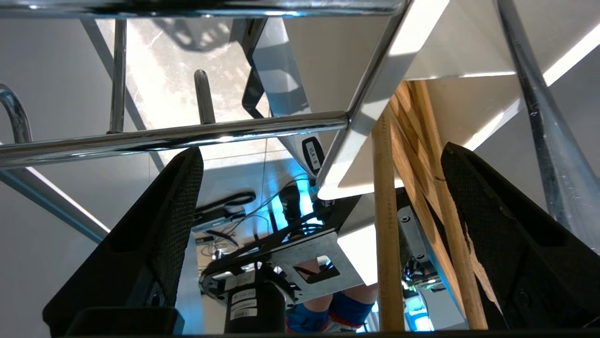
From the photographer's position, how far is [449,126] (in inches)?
6.04

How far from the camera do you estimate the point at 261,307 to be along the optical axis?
41.4 centimetres

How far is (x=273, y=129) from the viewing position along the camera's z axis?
0.108 meters

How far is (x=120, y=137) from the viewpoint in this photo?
0.101 metres

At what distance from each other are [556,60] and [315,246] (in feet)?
1.166

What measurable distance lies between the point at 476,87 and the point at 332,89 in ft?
0.223

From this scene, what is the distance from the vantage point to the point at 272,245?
43.1cm

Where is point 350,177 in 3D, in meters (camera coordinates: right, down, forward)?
(0.028, 0.003, 0.166)

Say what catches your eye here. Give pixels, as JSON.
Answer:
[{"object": "chopsticks", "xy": [389, 243]}]

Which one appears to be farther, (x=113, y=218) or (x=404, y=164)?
(x=113, y=218)

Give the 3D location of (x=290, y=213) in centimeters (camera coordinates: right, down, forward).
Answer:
(-5.0, 24.3, 176.6)

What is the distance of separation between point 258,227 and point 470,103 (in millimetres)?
1867

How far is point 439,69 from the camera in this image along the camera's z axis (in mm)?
106

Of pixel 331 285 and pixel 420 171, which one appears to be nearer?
pixel 420 171

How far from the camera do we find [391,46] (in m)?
0.084

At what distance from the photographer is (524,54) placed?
0.358ft

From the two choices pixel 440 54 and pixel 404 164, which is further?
pixel 404 164
